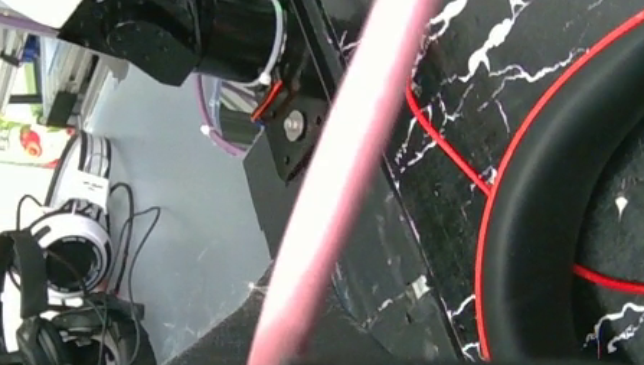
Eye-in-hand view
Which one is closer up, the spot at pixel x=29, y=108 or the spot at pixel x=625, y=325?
The spot at pixel x=625, y=325, I think.
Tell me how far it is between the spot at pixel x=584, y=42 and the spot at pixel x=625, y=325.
The distance is about 109 millimetres.
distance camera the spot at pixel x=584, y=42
About 245 millimetres from the camera.
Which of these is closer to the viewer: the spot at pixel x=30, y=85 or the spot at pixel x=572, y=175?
The spot at pixel x=572, y=175, I think.
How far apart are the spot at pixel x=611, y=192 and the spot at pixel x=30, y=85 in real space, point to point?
The distance is about 1260 millimetres.
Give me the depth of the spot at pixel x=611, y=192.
It's 229 millimetres away.
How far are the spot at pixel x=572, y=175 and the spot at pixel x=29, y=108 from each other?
The distance is about 1238 millimetres.
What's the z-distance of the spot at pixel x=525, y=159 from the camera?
The spot at pixel x=525, y=159 sits about 217 millimetres away.
